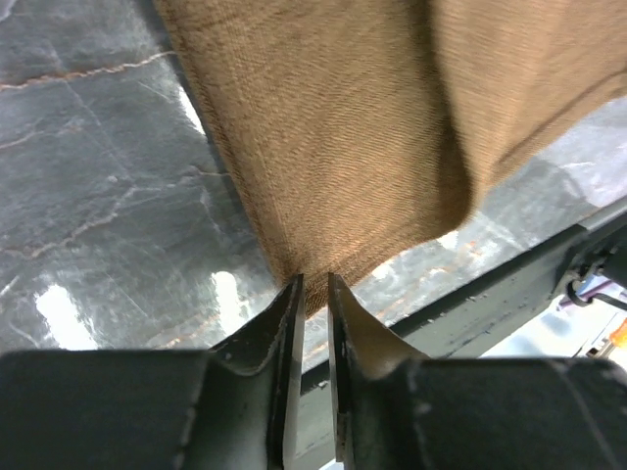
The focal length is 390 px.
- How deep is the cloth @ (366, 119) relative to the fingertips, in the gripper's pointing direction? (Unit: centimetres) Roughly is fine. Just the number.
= 3
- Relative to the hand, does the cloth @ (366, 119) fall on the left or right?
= right
